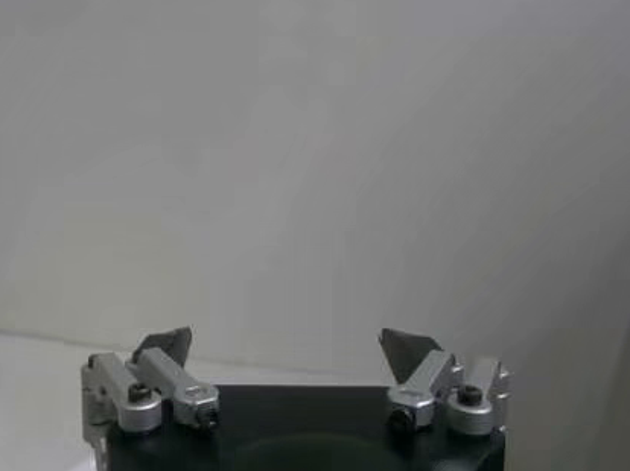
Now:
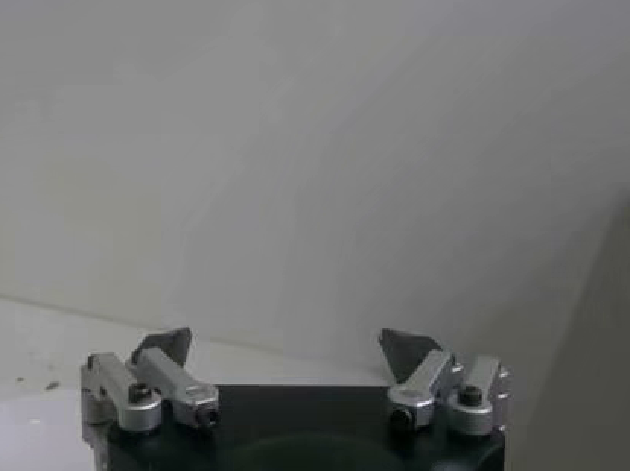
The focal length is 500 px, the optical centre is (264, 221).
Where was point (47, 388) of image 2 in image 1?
hidden
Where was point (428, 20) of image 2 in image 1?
[456, 57]
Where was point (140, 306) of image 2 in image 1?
[214, 343]
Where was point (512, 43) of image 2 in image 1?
[539, 68]
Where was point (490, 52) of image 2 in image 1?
[519, 79]
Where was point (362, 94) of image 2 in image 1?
[401, 131]
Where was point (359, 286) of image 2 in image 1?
[416, 308]
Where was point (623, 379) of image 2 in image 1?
out of view
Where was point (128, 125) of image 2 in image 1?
[189, 181]
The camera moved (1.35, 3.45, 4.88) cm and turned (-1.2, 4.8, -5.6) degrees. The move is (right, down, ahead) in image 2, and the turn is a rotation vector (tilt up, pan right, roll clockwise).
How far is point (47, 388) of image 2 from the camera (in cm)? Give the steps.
In image 1: hidden, so can't triangulate
Depth ≈ 44.0 cm
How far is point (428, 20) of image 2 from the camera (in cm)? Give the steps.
In image 1: (456, 57)
Lens distortion: small
Corrected for the turn = (456, 57) rotated by (1.2, -4.8, 5.6) degrees = (426, 67)
Shift in y = 67 − 20 = 47 px
Pixels from centre = 67 − 221 = -154 px
Depth = (focal length × move down − pixels from centre × move ahead) ÷ shift = (500 × 3.45 − (-154) × 4.88) ÷ 47 = (1725 − (-751.52)) ÷ 47 = 2476.52 ÷ 47 = 52.7 cm
